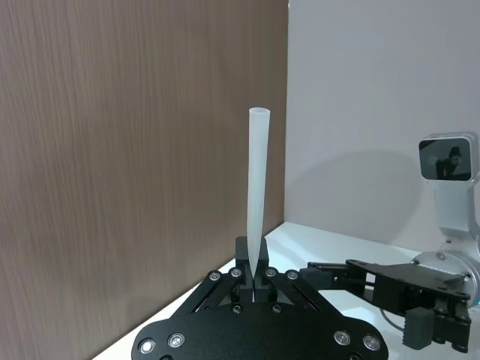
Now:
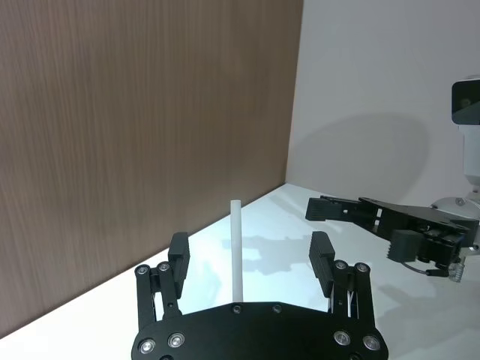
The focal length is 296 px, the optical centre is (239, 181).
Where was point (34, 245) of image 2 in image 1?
[35, 320]
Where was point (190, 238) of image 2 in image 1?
[191, 290]
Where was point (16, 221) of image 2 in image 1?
[18, 298]
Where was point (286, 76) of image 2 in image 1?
[276, 120]
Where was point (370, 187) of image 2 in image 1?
[368, 222]
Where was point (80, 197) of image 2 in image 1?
[81, 265]
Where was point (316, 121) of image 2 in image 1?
[308, 161]
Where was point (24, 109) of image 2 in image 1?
[27, 190]
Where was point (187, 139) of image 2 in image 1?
[184, 194]
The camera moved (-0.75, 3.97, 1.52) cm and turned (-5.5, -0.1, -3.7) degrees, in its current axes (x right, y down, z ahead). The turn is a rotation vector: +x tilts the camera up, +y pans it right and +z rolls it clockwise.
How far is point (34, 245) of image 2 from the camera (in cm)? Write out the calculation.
Same point in image 1: (35, 320)
Lens distortion: small
With the camera's turn undone = (35, 320) rotated by (5.5, 0.1, 3.7) degrees = (36, 274)
Shift in y = 274 − 245 = 29 px
Pixels from centre = 274 − 181 = 93 px
Depth = (focal length × move down − pixels from centre × move ahead) / shift = (296 × 3.97 − 93 × 1.52) / 29 = (1175.12 − 141.36) / 29 = 1033.76 / 29 = 35.6 cm
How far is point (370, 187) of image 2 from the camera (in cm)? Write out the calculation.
Same point in image 1: (368, 222)
Lens distortion: small
With the camera's turn undone = (368, 222) rotated by (5.5, 0.1, 3.7) degrees = (365, 202)
Shift in y = 202 − 187 = 15 px
Pixels from centre = 202 − 181 = 21 px
Depth = (focal length × move down − pixels from centre × move ahead) / shift = (296 × 3.97 − 21 × 1.52) / 15 = (1175.12 − 31.92) / 15 = 1143.2 / 15 = 76.2 cm
